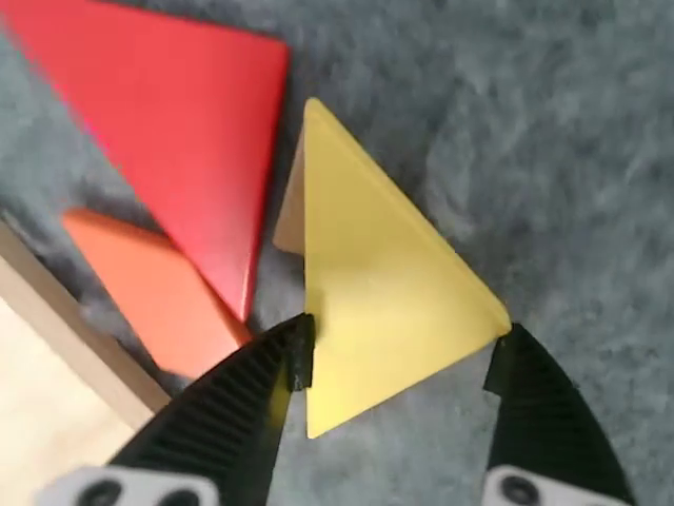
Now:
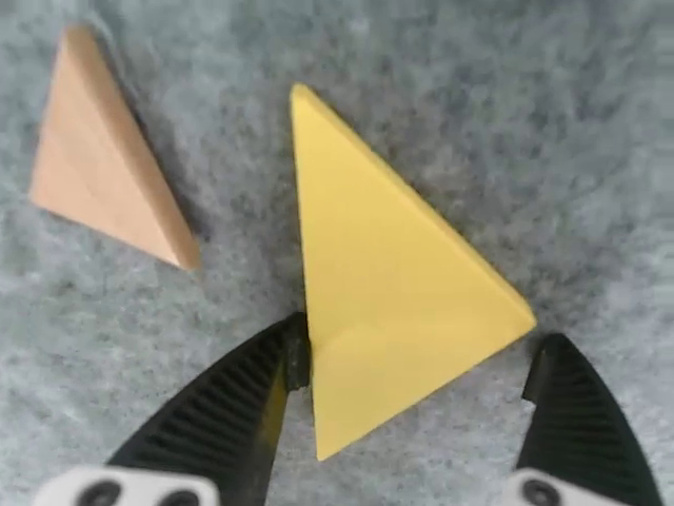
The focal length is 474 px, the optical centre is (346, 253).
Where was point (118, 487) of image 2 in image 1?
on the gripper
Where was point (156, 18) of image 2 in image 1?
out of view
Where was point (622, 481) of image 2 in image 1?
on the gripper
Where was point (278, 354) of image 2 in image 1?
on the gripper
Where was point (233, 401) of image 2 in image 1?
on the gripper
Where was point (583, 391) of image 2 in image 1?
on the gripper
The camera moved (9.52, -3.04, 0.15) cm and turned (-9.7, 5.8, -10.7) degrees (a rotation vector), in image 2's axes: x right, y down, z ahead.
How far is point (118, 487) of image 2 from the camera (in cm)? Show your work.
In image 1: it moves with the camera, so can't triangulate
Estimated depth ~ 7.2 cm
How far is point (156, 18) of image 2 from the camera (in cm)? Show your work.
In image 1: out of view, so can't triangulate
Estimated depth ~ 8.1 cm
